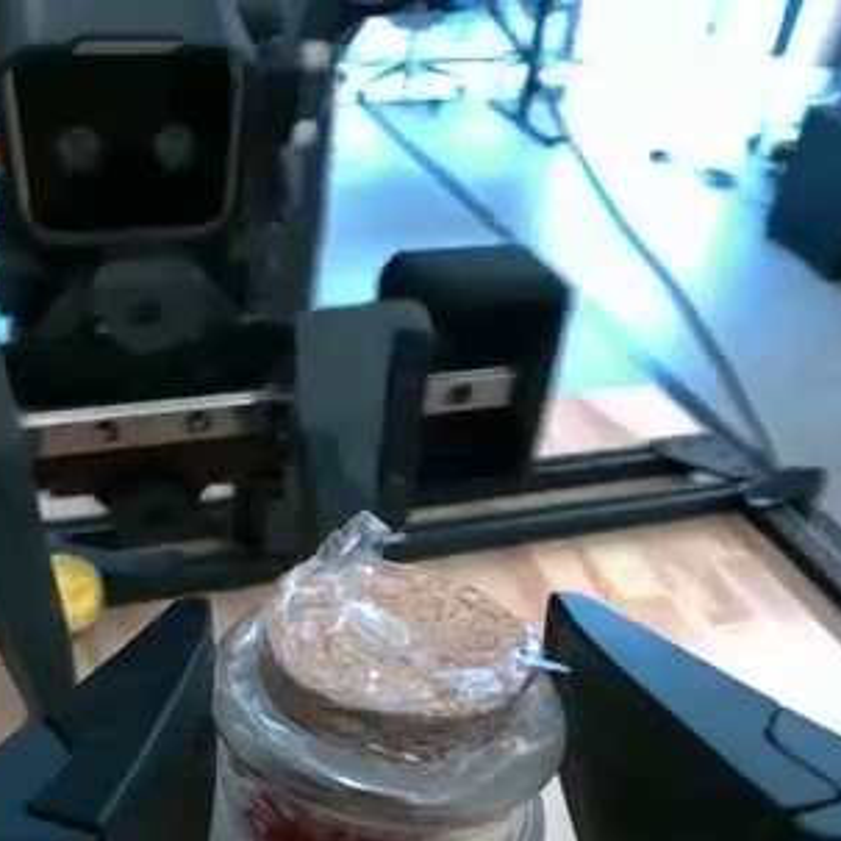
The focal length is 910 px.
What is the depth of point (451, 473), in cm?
22.4
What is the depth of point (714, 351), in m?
2.759
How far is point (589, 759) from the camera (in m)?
0.089
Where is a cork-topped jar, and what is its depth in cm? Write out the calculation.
Pixel: (387, 750)
Edge pixels: (216, 750), (554, 778)
Span in pixels = √((554 − 216)² + (778 − 750)²) = 339 px
Physical span ≈ 3.3 cm
Depth = focal length × physical span ÷ span in pixels = 910 × 3.3 ÷ 339 = 8.9 cm
